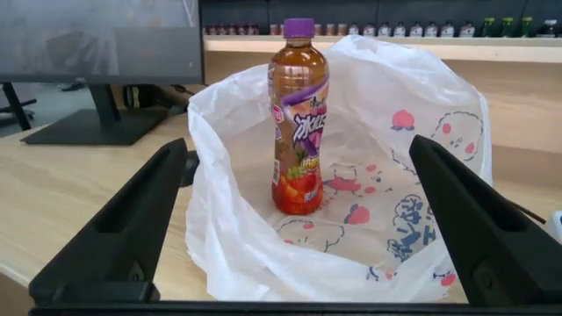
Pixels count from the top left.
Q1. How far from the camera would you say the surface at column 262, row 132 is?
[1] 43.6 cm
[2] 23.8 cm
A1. 1

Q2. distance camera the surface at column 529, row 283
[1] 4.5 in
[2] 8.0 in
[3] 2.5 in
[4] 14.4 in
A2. 3

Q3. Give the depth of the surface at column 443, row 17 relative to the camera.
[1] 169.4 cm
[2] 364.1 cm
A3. 1

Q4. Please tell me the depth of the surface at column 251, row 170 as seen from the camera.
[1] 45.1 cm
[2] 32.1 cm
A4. 1

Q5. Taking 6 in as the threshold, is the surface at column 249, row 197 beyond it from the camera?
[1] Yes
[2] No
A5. 1

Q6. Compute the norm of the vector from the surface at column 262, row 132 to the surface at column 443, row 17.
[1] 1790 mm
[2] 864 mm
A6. 1

